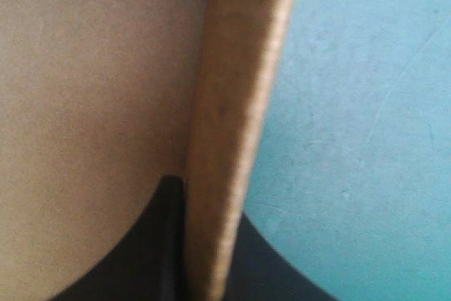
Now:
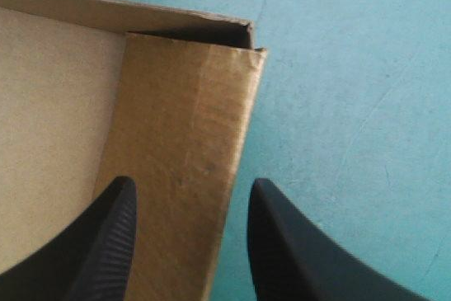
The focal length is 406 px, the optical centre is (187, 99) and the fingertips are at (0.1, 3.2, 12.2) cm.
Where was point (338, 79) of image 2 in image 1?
[376, 15]
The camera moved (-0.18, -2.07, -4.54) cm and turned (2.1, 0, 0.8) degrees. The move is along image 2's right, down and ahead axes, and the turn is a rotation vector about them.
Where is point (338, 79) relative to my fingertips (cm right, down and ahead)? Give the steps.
Same point in image 1: (376, 15)
Lens distortion: small
With the camera's turn undone = (376, 15) rotated by (-2.1, 0, -0.8) degrees = (374, 28)
Shift in y = 28 - 79 = -51 px
Pixels from centre = 28 - 99 = -71 px
Depth = (focal length × move down - pixels from centre × move ahead) / shift = (406 × (-2.07) - (-71) × (-4.54)) / (-51) = (-840.42 - 322.34) / (-51) = -1162.76 / (-51) = 22.8 cm
Right of the camera = (x - centre x) × depth / focal length = (338 - 187) × 22.8 / 406 = 8.5 cm
Down from the camera = (y - centre y) × depth / focal length = (79 - 99) × 22.8 / 406 = -1.1 cm
Offset = (right, down, depth) - fingertips = (8.5, -1.1, 22.8) - (0.1, 3.2, 12.2) = (8.4, -4.3, 10.6) cm
Between the fingers? no
